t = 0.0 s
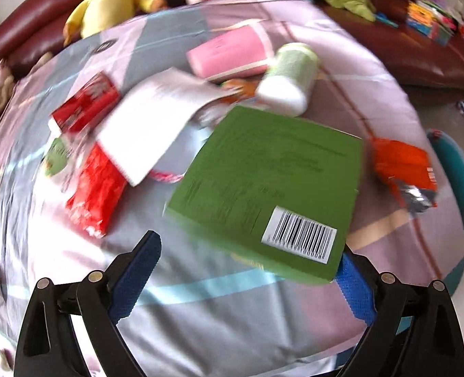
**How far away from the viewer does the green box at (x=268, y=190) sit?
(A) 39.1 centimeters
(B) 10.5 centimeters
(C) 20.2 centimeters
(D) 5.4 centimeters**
(B) 10.5 centimeters

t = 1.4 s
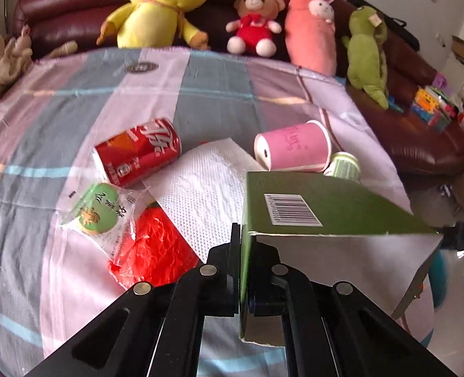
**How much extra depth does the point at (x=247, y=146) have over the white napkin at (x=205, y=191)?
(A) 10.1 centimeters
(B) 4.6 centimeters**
(A) 10.1 centimeters

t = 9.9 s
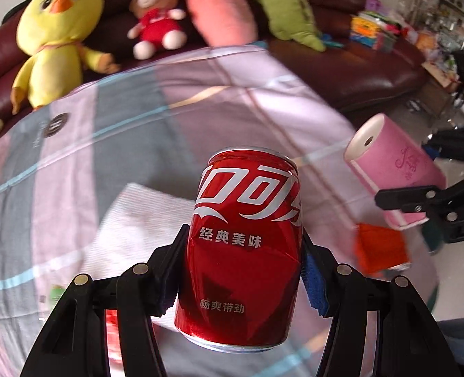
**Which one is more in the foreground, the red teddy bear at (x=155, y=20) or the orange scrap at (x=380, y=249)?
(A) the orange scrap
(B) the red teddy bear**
(A) the orange scrap

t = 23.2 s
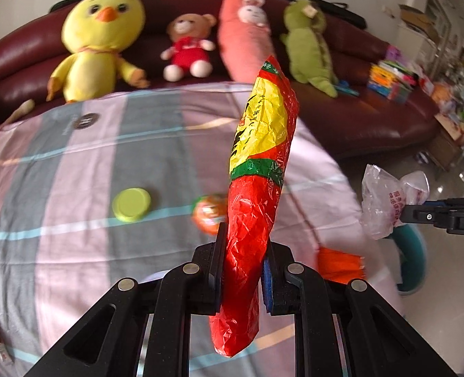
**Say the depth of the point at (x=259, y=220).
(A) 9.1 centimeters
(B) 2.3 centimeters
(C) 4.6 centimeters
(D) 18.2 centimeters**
(A) 9.1 centimeters

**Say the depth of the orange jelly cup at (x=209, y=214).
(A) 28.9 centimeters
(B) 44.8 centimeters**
(A) 28.9 centimeters

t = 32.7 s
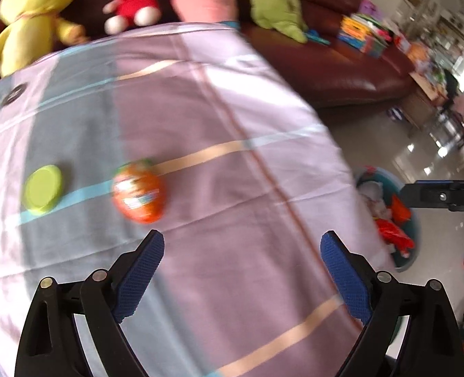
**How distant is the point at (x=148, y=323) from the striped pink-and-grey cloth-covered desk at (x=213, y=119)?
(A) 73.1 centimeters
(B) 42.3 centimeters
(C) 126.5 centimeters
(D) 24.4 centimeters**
(D) 24.4 centimeters

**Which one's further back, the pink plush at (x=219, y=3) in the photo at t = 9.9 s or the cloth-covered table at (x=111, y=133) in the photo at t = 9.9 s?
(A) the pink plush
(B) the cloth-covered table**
(A) the pink plush

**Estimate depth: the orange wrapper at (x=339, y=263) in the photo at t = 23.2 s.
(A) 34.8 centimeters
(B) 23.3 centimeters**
(B) 23.3 centimeters

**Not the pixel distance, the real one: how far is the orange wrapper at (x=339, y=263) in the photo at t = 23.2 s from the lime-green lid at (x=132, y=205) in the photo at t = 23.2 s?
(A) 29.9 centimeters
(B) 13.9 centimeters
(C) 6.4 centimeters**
(A) 29.9 centimeters

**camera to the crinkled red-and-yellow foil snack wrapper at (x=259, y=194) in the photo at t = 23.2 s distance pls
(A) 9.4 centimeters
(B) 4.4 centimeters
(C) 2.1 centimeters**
(A) 9.4 centimeters

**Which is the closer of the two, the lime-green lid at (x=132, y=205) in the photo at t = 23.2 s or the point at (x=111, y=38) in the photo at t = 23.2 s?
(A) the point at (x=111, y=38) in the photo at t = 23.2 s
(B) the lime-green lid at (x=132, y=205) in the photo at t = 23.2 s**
(B) the lime-green lid at (x=132, y=205) in the photo at t = 23.2 s

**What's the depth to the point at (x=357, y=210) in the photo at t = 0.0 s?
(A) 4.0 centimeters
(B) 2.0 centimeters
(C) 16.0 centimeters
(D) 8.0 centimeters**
(C) 16.0 centimeters

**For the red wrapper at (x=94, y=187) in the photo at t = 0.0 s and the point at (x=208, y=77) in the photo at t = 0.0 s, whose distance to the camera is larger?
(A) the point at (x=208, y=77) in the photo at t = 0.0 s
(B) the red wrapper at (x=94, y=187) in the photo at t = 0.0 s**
(A) the point at (x=208, y=77) in the photo at t = 0.0 s

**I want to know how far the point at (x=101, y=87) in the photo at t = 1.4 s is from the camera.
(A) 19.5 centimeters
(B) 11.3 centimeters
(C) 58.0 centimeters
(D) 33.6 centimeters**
(D) 33.6 centimeters

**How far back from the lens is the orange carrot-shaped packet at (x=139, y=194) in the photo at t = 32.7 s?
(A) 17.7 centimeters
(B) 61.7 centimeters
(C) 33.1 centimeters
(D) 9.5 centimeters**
(A) 17.7 centimeters

